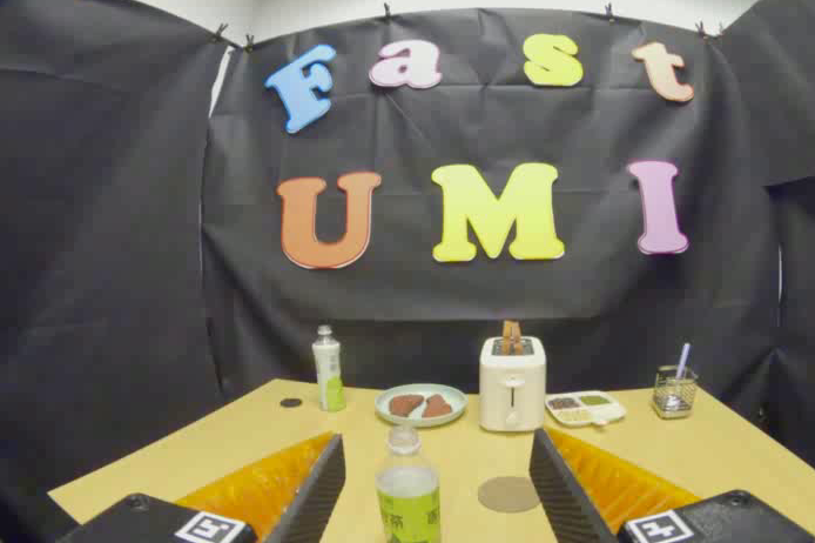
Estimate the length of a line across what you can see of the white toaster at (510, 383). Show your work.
True span ≈ 11.9 cm
Edges: (480, 383), (545, 383)
Span in the image = 545 - 480 = 65 px
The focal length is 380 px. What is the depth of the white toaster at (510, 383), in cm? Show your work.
Depth = focal length × true span / span in the image = 380 × 11.9 / 65 = 69.6 cm
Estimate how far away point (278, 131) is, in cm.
102.8
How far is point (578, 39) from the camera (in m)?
0.933
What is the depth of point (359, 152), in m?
1.019
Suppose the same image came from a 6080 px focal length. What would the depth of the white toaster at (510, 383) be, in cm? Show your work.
Depth = focal length × true span / span in the image = 6080 × 11.9 / 65 = 1113.1 cm
